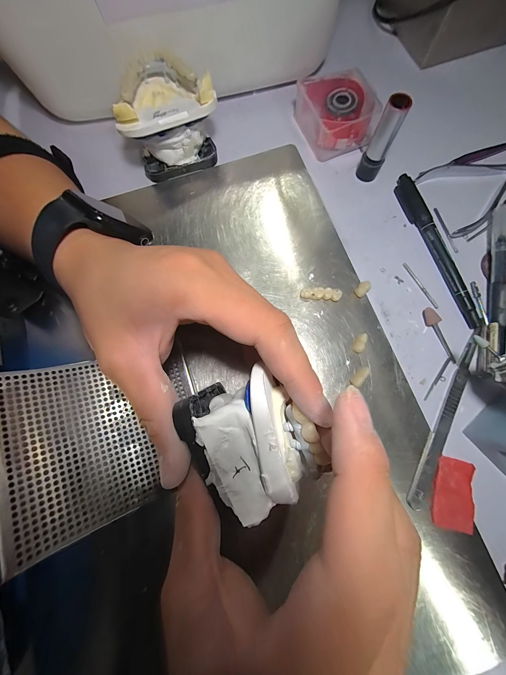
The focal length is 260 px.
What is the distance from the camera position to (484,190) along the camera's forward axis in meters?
0.230

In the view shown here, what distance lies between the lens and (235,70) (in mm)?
233

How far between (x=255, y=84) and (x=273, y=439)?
1.056ft

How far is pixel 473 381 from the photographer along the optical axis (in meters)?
0.190

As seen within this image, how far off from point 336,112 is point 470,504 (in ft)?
1.029

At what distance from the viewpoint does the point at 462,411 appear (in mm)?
184

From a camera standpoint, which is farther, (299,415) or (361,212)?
(361,212)

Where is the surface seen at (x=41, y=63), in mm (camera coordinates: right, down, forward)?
(-165, -214, 200)

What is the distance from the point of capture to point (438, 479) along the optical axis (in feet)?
0.568

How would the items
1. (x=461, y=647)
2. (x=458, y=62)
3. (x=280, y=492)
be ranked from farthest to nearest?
(x=458, y=62), (x=461, y=647), (x=280, y=492)

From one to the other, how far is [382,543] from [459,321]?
0.197 meters

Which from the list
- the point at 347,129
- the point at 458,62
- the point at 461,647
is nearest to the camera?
the point at 461,647

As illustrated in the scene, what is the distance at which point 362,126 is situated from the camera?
0.721 ft

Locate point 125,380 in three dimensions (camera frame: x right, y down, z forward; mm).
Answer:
(-60, 20, 121)

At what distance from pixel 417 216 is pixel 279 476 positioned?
0.754 feet

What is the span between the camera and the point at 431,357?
19.4 cm

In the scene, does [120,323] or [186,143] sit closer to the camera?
[120,323]

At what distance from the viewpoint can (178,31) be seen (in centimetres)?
19.6

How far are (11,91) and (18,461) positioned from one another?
362mm

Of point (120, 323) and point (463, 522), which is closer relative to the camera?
point (120, 323)

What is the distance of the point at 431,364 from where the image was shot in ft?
0.635

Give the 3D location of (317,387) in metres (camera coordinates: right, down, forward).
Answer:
(0.027, 0.021, 0.106)

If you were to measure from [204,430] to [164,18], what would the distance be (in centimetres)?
29.1
